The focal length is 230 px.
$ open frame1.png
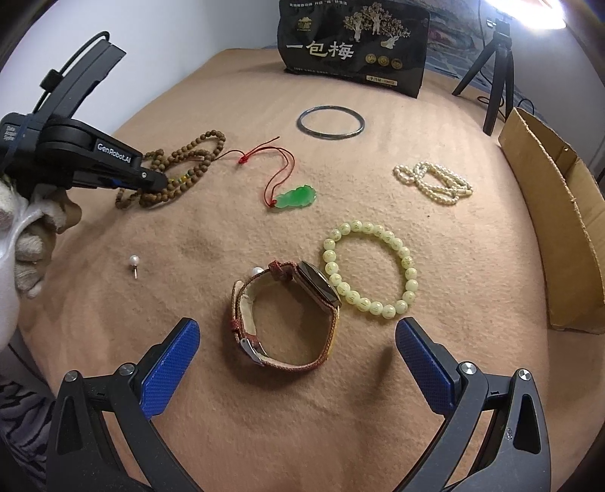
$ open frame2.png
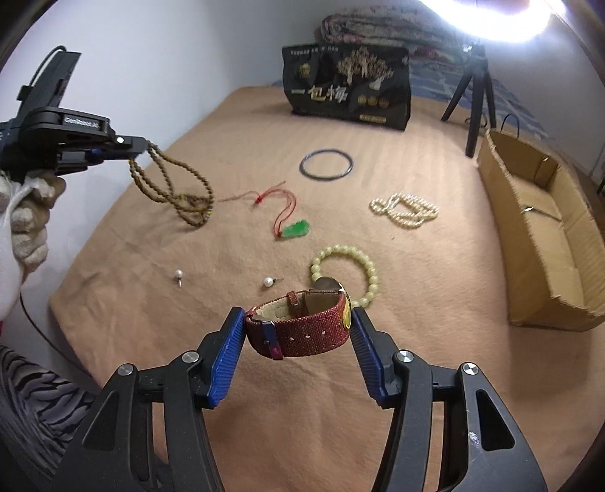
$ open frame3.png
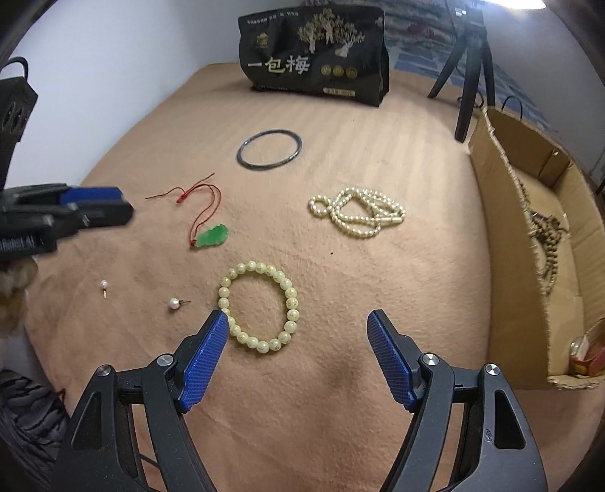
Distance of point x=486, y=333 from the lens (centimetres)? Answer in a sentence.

I'd estimate 11.6 cm.

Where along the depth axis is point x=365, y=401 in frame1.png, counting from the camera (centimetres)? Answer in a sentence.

It's about 10.1 cm away.

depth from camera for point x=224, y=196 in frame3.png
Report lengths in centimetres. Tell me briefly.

Roughly 20.7 cm.

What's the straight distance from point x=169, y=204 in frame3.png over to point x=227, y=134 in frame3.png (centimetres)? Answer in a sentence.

I'd say 12.1 cm.

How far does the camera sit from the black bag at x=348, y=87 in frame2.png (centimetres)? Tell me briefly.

Roughly 32.1 cm from the viewpoint.

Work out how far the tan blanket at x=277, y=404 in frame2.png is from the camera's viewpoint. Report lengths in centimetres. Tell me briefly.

Roughly 15.1 cm.

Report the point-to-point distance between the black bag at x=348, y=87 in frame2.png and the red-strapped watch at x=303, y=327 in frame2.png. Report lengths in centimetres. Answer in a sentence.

They're about 39.7 cm apart.

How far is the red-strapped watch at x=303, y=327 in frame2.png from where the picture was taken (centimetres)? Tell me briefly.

Approximately 9.3 cm.

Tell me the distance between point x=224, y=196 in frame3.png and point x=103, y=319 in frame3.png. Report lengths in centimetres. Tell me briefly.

Around 17.8 cm, point to point.

